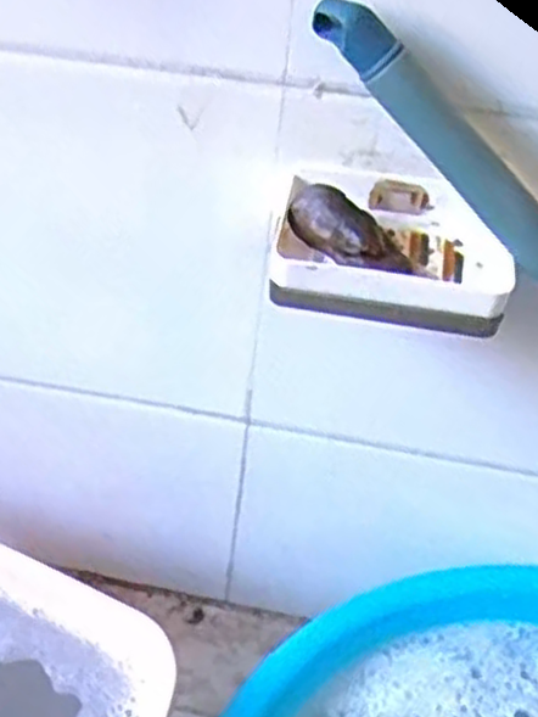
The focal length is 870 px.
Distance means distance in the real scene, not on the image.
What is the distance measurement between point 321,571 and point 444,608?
14.2 cm

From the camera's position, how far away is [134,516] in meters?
0.848

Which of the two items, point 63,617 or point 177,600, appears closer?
point 63,617

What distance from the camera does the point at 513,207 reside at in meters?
0.481

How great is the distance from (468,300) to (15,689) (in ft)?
1.438

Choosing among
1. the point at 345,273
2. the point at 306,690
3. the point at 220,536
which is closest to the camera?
the point at 345,273

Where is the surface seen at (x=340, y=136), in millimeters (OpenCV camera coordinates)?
(42, -132, 524)

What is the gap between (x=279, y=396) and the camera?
27.15 inches

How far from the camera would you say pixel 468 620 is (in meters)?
0.768

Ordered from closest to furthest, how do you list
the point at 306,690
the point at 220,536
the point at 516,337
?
the point at 516,337
the point at 306,690
the point at 220,536

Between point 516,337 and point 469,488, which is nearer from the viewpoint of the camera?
point 516,337

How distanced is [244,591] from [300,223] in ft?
1.596

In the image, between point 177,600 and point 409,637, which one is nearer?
point 409,637

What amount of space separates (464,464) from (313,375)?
146 mm

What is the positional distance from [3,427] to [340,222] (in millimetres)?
420

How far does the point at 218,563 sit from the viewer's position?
86.8cm

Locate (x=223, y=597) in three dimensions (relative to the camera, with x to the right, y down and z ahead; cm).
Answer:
(-4.7, 24.3, 89.5)

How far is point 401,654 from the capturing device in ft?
2.437

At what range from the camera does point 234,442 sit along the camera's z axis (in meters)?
0.736

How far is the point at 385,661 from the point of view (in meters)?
0.738

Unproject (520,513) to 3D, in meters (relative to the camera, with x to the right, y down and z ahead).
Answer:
(0.210, 0.130, 0.760)

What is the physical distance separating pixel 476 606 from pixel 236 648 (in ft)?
0.842

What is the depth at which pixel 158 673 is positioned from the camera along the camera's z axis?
643 mm
